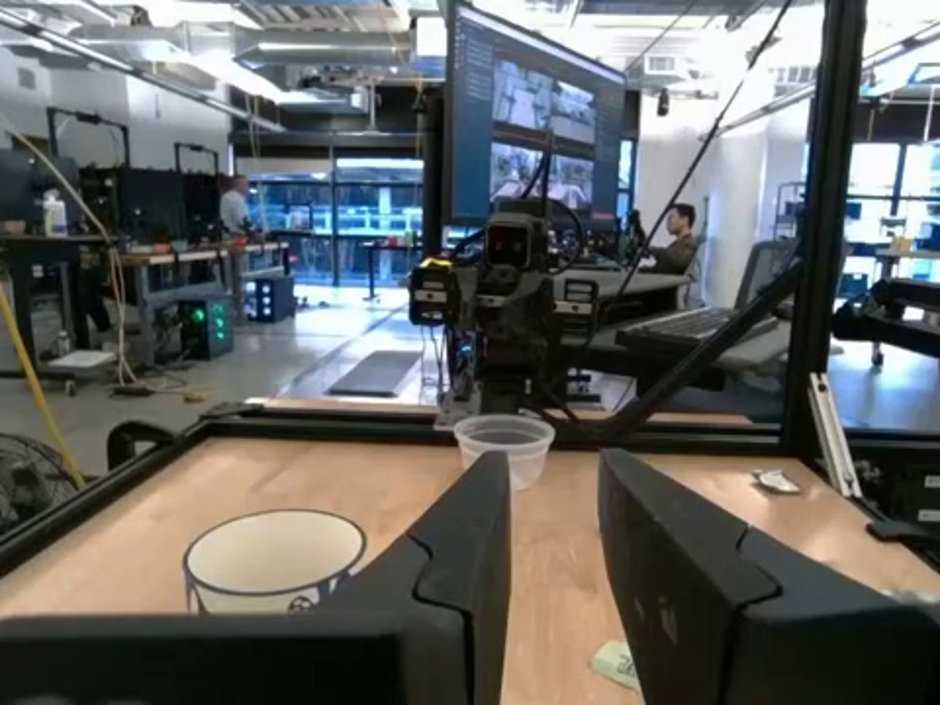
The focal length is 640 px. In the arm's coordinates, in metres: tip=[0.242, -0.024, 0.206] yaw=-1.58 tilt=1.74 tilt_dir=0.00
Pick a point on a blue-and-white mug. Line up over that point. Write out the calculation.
Blue-and-white mug: pixel (271, 561)
Spot straight below the gripper: below the image
Offset right in the image ≈ -0.124 m
Offset up in the image ≈ 0.212 m
Image right, in the arm's axes = (cos(yaw), sin(yaw)) = (cos(-1.58), sin(-1.58)) = (-0.009, -1.000)
Image up, in the arm's axes = (-sin(yaw), cos(yaw)) = (1.000, -0.009)
Move = offset right × image right + offset up × image up = -0.124 × (-0.009, -1.000) + 0.212 × (1.000, -0.009) = (0.213, 0.122) m
Target = tip + move = (0.242, -0.024) + (0.213, 0.122) = (0.455, 0.098) m
Length of the move = √(0.213² + 0.122²) = 0.245 m
Lined up already (within 0.02 m)? 0.245 ≥ 0.02, so no
